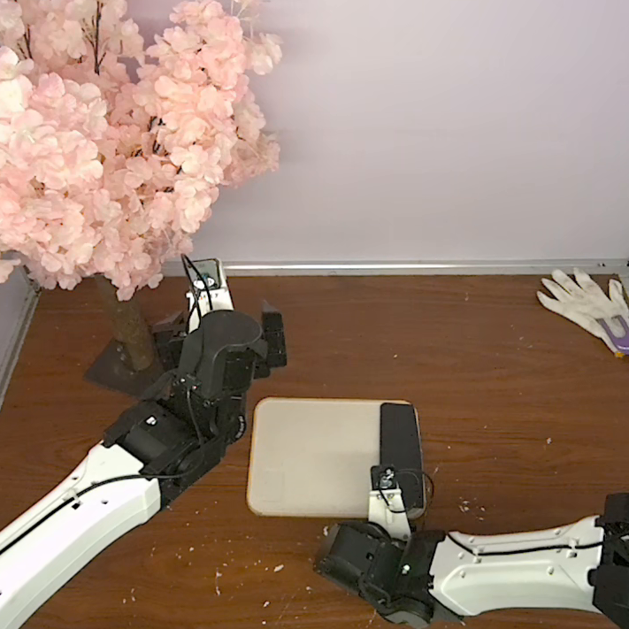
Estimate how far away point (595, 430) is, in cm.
101.3
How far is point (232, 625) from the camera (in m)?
0.833
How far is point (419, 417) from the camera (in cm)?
102.3
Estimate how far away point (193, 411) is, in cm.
56.3
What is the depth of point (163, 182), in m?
0.736
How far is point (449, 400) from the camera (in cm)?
103.5
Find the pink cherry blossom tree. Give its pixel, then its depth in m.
(58, 114), 0.558 m
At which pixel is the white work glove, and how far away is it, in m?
(577, 301), 1.179 m
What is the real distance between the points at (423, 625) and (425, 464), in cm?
35.2
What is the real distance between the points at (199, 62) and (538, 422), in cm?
73.4
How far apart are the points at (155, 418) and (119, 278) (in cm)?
32.3
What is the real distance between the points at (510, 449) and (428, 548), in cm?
39.8
